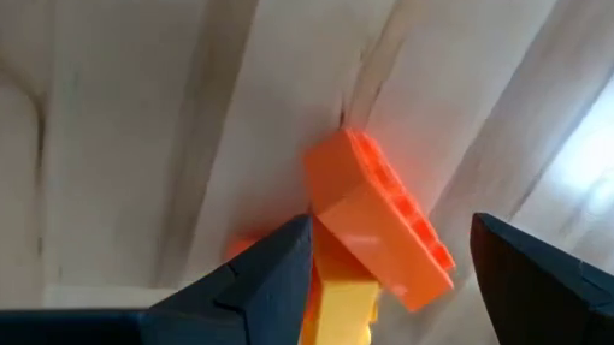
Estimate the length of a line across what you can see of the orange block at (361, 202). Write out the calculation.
Actual span ≈ 6.5 cm
Edges: (321, 143), (429, 302)
Apparent span = √((429 − 321)² + (302 − 143)²) = 192 px
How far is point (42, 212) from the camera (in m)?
0.119
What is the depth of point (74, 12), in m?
0.092
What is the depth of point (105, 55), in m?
0.099
